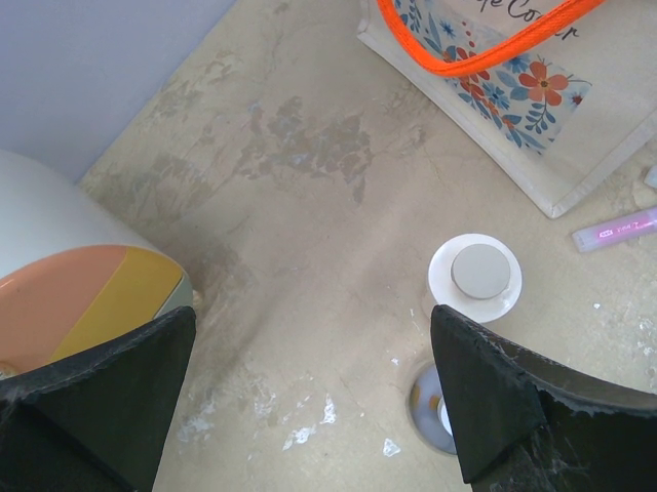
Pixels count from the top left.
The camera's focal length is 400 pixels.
<question>Which one is more in the foreground, the point at 579,455 or the jar @ 474,275?</question>
<answer>the point at 579,455</answer>
<question>How far back from the lens is the grey bottle @ 431,405?</question>
<answer>~0.281 m</answer>
<question>Please report the distance between the lens and the point at 565,422.</question>
<answer>~0.065 m</answer>
<question>Determine the distance from the jar @ 474,275 to the point at 261,81.</question>
<answer>~0.403 m</answer>
<question>So how far away from us is the point at 261,81 in this picture?</question>
<answer>~0.534 m</answer>
<question>How far is the point at 12,367 from where the picture was taken?</question>
<answer>~0.263 m</answer>
<question>0.12 m: is the point at 39,254 farther than that from the camera?</question>
<answer>yes</answer>
